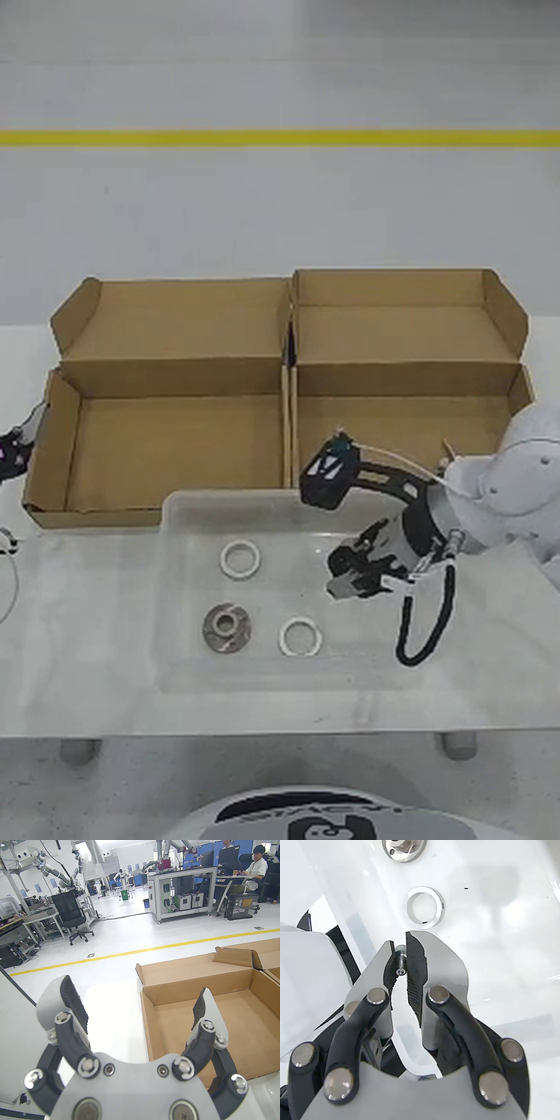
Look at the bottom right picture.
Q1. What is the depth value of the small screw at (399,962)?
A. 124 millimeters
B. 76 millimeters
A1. A

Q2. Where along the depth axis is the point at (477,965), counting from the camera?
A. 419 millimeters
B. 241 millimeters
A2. B

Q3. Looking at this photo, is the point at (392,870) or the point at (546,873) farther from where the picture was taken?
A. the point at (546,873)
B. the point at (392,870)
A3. B

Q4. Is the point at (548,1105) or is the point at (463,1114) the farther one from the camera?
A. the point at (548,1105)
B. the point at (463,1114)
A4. A

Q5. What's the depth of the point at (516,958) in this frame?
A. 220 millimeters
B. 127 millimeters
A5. A

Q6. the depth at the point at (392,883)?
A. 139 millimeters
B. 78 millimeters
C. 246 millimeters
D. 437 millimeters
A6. C

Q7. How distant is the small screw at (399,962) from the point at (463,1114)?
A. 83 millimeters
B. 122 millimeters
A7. A

